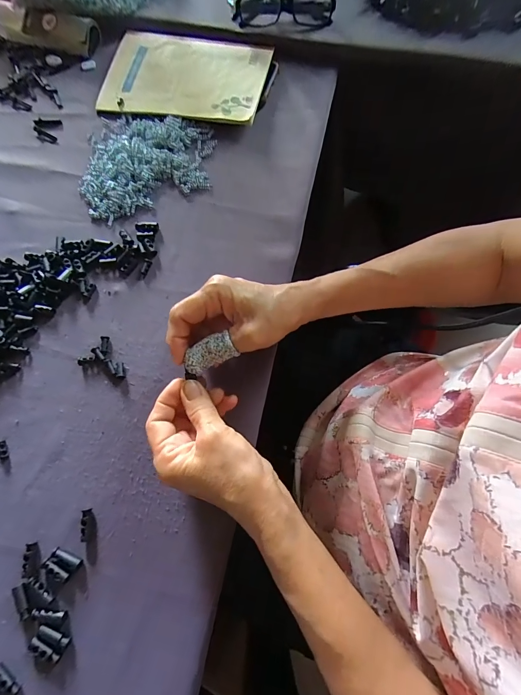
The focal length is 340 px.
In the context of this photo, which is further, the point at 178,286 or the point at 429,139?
the point at 429,139

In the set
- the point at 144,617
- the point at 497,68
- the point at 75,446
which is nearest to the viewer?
the point at 144,617

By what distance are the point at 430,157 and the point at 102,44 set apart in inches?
20.55

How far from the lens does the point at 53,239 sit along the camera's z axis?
373mm

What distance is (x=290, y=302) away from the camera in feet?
0.89

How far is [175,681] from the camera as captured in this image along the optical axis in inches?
9.49

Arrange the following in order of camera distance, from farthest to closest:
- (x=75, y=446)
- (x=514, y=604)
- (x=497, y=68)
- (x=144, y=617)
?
(x=497, y=68), (x=75, y=446), (x=144, y=617), (x=514, y=604)

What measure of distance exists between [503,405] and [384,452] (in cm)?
10.5

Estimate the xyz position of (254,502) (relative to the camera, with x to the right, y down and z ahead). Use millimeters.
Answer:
(-4, 101, 219)

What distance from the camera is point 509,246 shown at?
291 millimetres

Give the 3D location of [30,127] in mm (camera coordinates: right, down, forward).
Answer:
(-297, -283, 434)

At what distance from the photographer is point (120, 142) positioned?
40.4cm

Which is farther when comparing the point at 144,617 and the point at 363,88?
the point at 363,88

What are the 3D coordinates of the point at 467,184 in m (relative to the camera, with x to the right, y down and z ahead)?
(0.369, -0.292, 0.601)

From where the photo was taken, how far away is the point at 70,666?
248 mm

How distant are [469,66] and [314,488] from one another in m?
0.53

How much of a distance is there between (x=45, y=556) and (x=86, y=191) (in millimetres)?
371

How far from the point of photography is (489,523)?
0.562ft

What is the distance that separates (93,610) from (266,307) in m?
0.27

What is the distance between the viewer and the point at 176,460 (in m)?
0.23

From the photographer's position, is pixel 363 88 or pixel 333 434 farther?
pixel 363 88

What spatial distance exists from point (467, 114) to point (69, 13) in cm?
57.0

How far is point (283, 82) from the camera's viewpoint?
0.44 meters
